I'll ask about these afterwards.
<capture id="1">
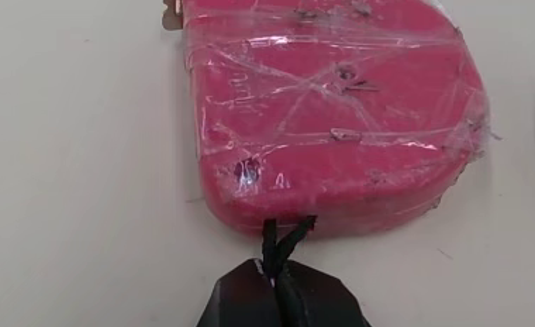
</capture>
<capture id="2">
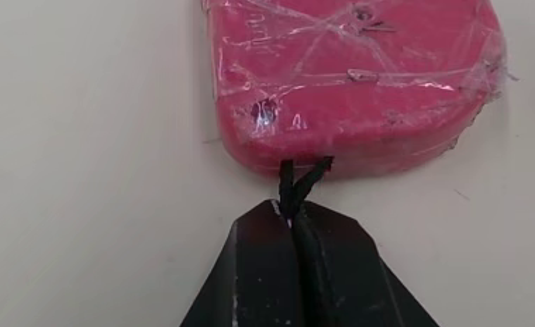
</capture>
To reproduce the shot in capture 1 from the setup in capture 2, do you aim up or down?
Up
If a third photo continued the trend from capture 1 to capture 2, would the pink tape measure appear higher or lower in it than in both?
Higher
